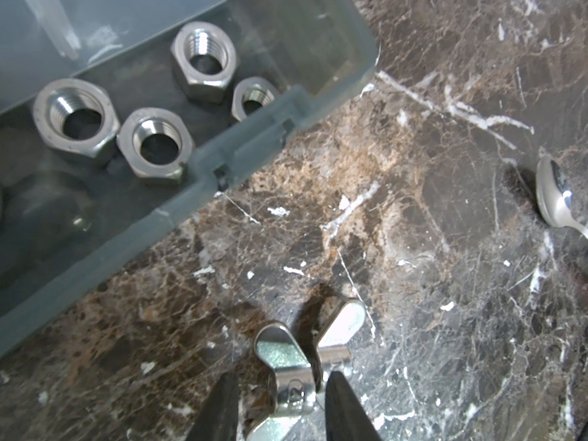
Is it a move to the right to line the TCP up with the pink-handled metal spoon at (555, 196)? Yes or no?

Yes

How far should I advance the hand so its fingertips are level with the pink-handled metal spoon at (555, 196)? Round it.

10 cm

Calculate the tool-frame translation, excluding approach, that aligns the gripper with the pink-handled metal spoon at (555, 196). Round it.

18 cm to the right, then 3 cm up

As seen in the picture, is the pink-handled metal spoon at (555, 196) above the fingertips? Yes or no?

Yes

